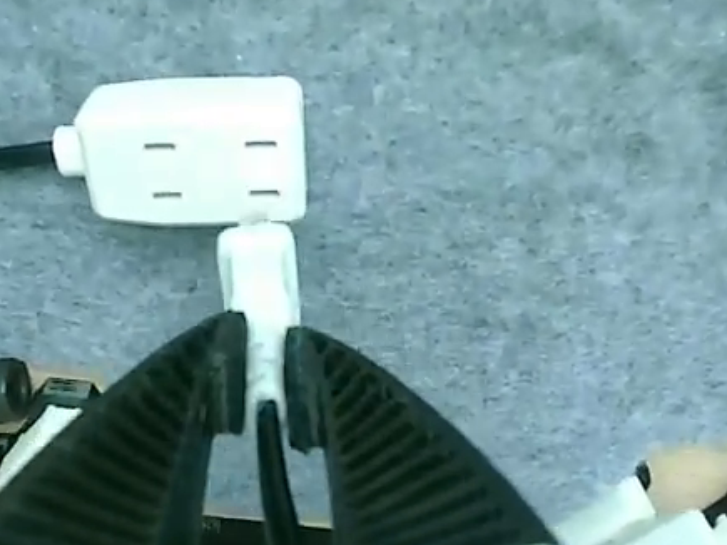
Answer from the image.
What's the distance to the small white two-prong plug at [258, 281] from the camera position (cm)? 14.2 cm
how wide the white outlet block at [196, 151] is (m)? 0.032 m
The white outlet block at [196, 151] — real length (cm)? 5.6 cm
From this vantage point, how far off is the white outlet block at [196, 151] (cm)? 16.1 cm
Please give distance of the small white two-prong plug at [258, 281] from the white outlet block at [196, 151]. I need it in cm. 3.5 cm
